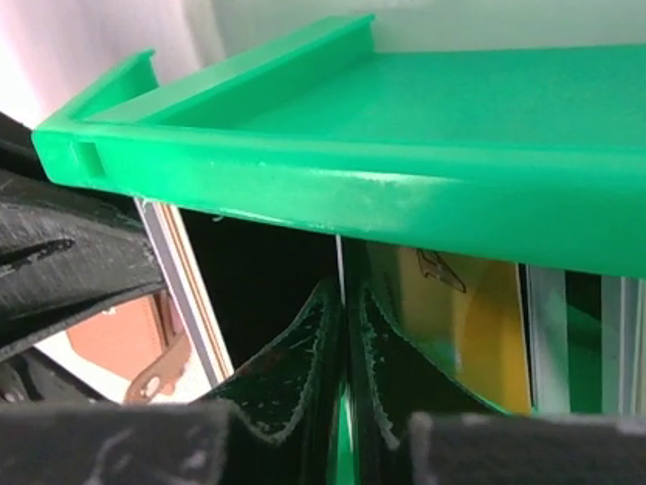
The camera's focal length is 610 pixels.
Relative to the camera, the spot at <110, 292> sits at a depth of 179 mm.
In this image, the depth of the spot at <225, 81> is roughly 111 mm.
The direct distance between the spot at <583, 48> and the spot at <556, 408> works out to 82 mm.
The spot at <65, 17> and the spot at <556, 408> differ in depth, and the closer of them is the spot at <556, 408>.
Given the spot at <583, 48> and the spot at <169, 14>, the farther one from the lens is the spot at <169, 14>.
